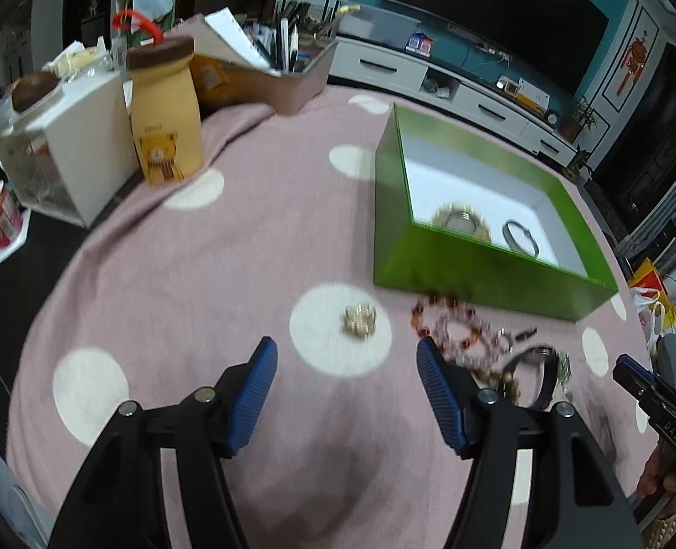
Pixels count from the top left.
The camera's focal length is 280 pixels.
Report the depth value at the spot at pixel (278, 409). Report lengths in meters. 0.151 metres
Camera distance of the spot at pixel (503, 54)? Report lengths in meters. 1.270 metres
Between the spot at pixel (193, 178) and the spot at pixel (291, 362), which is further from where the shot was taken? the spot at pixel (193, 178)
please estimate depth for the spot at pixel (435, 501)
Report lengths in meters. 0.130 metres
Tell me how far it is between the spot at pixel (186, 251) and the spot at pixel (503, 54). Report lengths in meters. 2.303 metres
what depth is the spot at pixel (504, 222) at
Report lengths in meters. 0.311 metres
